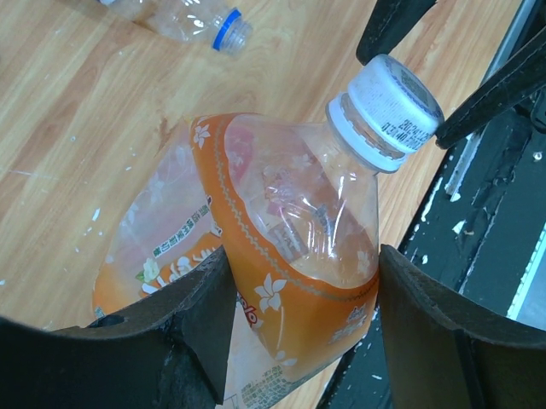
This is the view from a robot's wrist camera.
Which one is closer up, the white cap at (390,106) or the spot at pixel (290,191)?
The white cap at (390,106).

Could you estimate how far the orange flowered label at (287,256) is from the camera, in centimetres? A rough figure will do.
Around 11 cm.

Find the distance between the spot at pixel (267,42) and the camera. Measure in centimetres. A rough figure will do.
Around 29 cm.

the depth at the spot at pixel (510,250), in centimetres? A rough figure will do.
Around 31 cm.

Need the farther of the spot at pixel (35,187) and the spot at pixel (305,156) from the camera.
The spot at pixel (35,187).

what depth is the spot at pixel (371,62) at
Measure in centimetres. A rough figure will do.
Around 10 cm.

